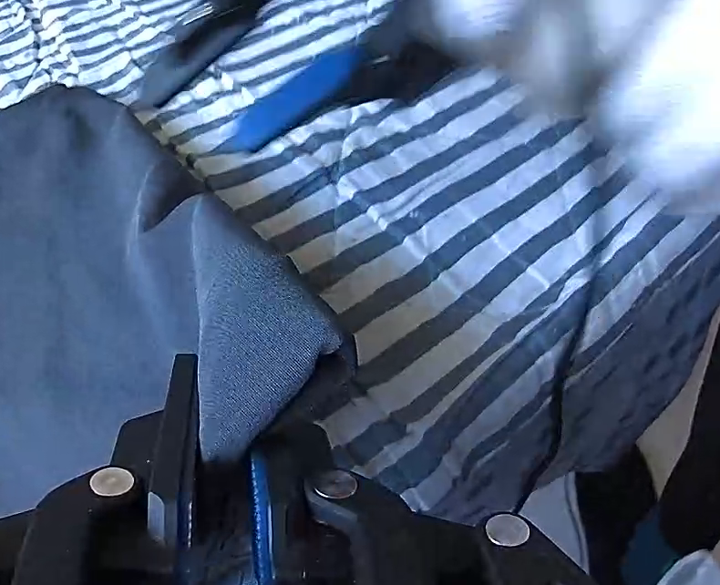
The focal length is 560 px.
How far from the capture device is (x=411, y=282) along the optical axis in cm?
22.7

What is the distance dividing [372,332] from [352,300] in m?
0.016

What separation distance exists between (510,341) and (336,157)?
0.122m

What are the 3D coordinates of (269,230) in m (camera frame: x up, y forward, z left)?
(0.027, 0.239, 0.039)

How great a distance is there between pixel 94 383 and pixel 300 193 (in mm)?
127

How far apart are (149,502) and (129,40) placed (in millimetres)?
350

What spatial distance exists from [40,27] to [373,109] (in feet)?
0.916

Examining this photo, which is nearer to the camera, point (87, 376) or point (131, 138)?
point (87, 376)

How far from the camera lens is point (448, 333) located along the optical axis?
0.703 feet

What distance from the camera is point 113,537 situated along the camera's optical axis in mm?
75

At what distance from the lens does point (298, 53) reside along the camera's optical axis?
1.065ft

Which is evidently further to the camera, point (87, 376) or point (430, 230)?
point (430, 230)

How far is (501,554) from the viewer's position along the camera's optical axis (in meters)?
0.076

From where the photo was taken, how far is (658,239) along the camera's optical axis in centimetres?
24.2

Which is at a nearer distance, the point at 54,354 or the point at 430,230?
the point at 54,354

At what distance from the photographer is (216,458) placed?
3.94 inches

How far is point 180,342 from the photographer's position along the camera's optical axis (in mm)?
181

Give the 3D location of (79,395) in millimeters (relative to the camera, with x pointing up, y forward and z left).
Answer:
(-38, 171, 92)

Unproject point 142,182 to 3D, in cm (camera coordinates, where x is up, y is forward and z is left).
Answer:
(4.6, 22.2, 9.1)

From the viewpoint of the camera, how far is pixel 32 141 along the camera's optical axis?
0.238 meters

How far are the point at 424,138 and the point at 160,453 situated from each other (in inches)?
8.85
